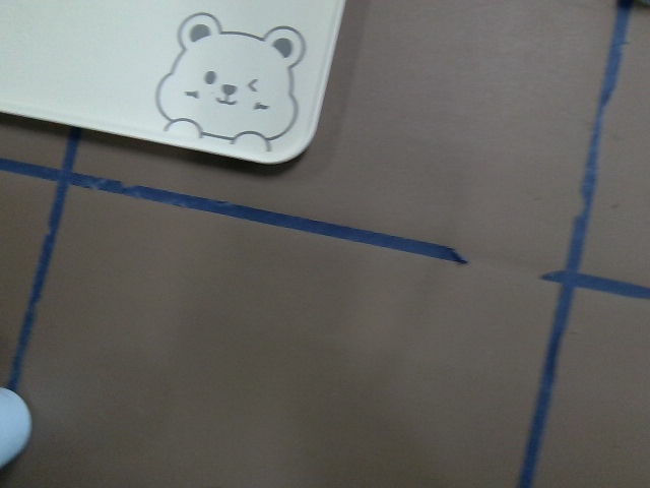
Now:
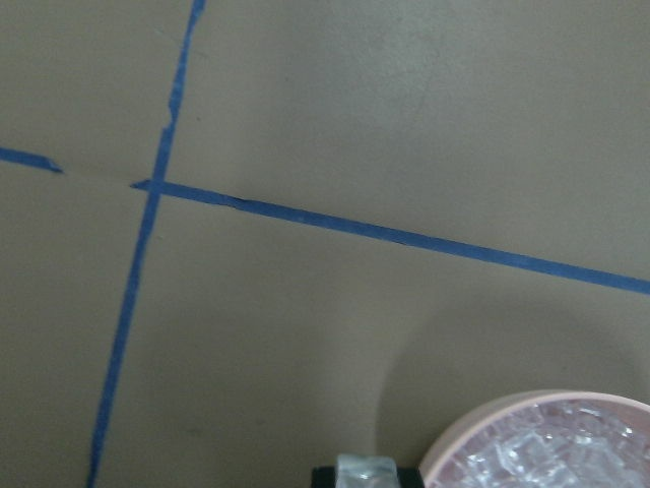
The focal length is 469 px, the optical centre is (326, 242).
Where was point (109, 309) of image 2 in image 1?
[522, 406]
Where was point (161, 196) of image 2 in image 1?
[576, 289]
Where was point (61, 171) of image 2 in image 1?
[466, 261]
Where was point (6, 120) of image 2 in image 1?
[405, 206]
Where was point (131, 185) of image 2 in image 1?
[542, 277]
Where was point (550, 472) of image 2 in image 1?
out of view
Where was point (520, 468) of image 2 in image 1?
out of view
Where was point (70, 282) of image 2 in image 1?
[480, 377]
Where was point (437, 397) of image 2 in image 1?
out of view
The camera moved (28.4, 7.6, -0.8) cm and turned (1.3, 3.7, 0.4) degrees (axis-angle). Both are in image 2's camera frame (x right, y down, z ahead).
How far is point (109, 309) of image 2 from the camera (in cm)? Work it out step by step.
Same point in image 1: (522, 406)
Lens distortion: small
Without the rotation = (522, 406) rotated by (-1.3, -3.7, -0.4) degrees = (490, 413)
Disparity in x = 490 - 109 = 381 px
Pixels from centre = 490 - 326 = 164 px
Depth = (focal length * move right - pixels from centre * move ahead) / disparity = (469 * 28.4 - 164 * (-0.8)) / 381 = (13319.6 - (-131.2)) / 381 = 13450.8 / 381 = 35.3 cm
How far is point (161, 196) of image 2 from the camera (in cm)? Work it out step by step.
Same point in image 1: (576, 289)
Lens distortion: small
Without the rotation = (576, 289) rotated by (-1.3, -3.7, -0.4) degrees = (539, 297)
Disparity in x = 539 - 161 = 378 px
Pixels from centre = 539 - 326 = 213 px
Depth = (focal length * move right - pixels from centre * move ahead) / disparity = (469 * 28.4 - 213 * (-0.8)) / 378 = (13319.6 - (-170.4)) / 378 = 13490 / 378 = 35.7 cm
